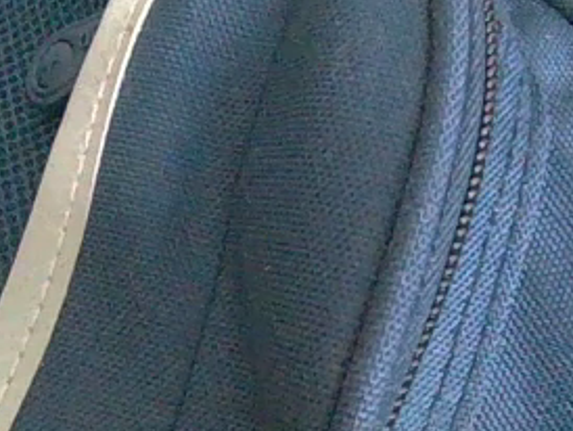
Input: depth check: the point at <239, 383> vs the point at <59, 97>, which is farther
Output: The point at <59, 97> is farther.
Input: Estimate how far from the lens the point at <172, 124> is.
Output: Depth: 11.6 centimeters.
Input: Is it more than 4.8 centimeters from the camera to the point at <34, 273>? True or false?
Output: True
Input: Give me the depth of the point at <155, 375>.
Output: 10.7 centimeters or so.
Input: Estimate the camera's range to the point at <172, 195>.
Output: Depth: 11.4 centimeters.
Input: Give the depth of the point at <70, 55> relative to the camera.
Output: The depth is 12.6 centimeters.
